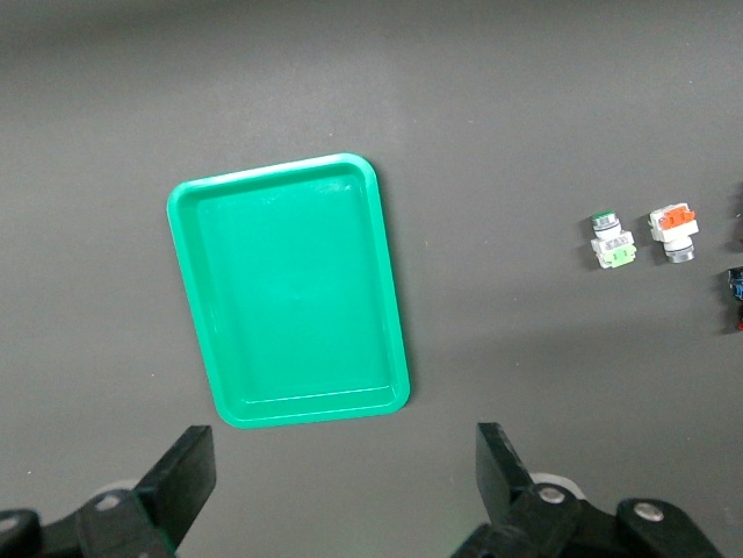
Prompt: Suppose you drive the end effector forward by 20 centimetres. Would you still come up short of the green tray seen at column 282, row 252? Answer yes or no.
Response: yes

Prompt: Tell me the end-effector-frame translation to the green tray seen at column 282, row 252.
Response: left by 10.9 centimetres, up by 6.5 centimetres, forward by 42.0 centimetres

